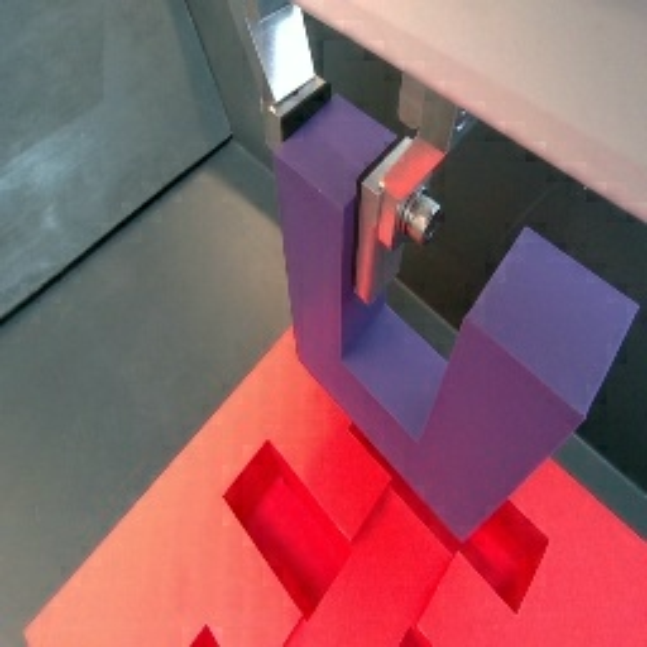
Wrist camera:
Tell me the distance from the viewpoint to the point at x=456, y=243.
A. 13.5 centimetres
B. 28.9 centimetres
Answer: B.
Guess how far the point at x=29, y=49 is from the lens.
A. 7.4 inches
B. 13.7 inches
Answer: B.
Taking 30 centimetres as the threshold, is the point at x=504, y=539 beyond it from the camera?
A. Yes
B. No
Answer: B.
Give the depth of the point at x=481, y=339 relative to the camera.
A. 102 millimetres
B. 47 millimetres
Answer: A.
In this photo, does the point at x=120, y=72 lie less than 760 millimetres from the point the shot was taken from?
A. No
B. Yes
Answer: B.
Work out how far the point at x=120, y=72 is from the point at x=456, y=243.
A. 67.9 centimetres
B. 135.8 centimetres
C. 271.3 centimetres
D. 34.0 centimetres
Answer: D.
